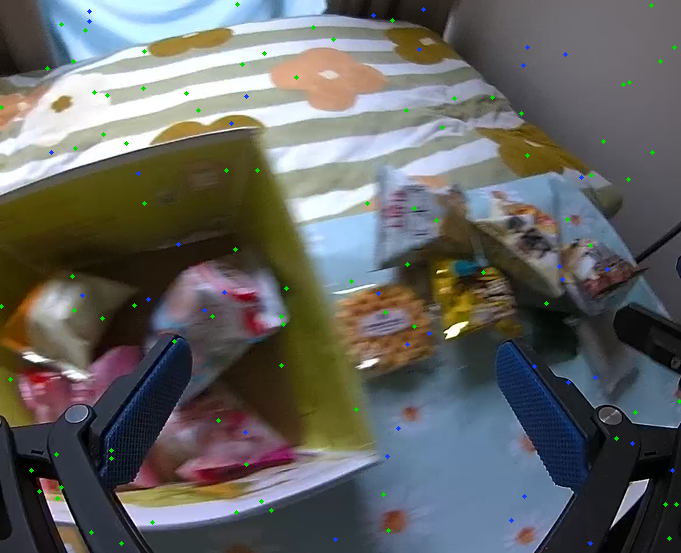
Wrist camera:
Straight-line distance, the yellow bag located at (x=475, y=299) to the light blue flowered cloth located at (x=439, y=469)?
Somewhere around 172 mm.
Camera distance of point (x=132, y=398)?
It's about 76 mm away.
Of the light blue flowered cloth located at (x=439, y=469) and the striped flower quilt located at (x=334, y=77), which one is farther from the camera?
The striped flower quilt is farther.
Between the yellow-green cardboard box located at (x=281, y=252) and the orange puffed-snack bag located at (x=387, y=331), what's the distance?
That's roughly 123 mm.
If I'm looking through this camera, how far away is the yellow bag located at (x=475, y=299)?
Looks like 318 mm.
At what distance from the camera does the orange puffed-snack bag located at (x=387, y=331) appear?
317 mm or so.
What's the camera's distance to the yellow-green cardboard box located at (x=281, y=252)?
Maybe 256 mm.
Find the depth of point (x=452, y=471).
I'd say 309 mm.
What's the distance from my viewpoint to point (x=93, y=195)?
247 mm, roughly.
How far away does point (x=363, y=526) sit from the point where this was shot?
It's roughly 274 mm from the lens.
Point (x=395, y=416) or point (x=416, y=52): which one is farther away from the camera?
That's point (x=416, y=52).
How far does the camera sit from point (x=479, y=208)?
About 437 mm.
